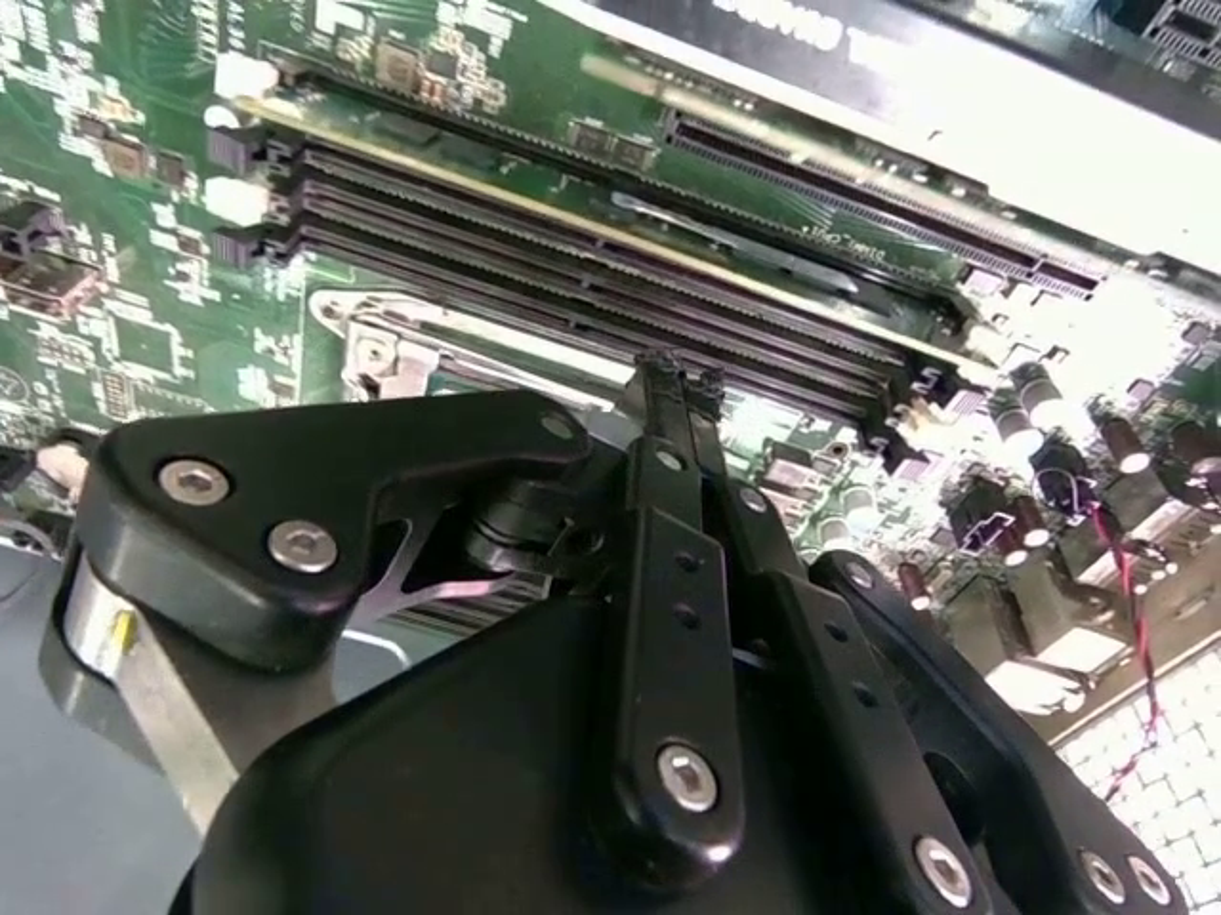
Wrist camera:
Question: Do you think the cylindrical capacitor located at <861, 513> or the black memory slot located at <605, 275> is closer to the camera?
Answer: black memory slot

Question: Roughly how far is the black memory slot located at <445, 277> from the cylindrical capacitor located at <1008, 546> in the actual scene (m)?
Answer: 0.152

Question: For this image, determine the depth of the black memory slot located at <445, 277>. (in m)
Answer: 0.161

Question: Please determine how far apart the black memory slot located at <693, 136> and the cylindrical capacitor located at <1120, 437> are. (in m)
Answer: 0.120

